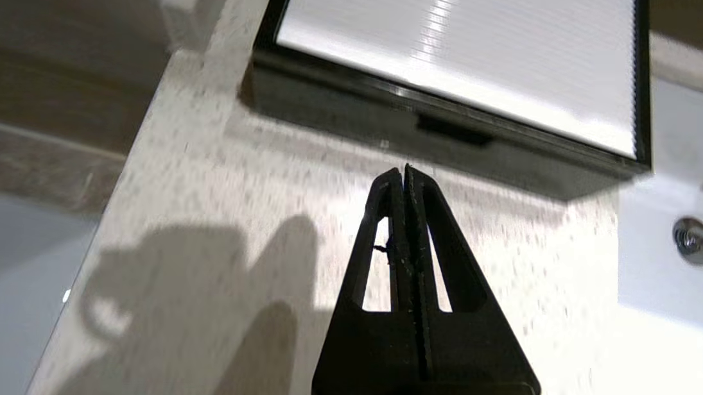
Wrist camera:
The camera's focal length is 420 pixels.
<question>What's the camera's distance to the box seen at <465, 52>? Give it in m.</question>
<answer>0.208 m.</answer>
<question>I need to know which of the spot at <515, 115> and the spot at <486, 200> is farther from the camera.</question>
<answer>The spot at <486, 200>.</answer>
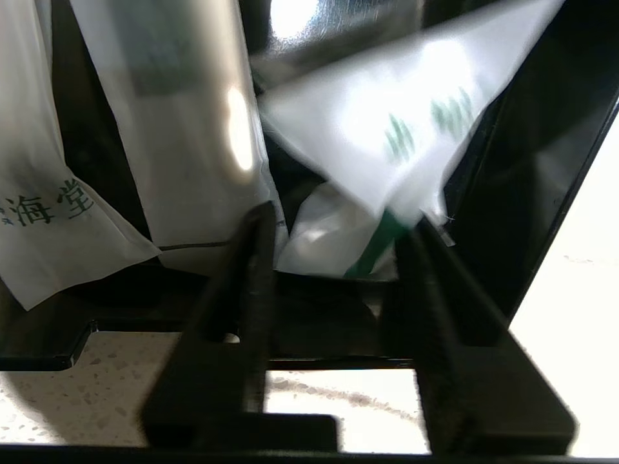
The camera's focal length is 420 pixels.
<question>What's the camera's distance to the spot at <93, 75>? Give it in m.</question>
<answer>0.113 m.</answer>
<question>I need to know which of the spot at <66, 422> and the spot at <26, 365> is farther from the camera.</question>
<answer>The spot at <66, 422>.</answer>
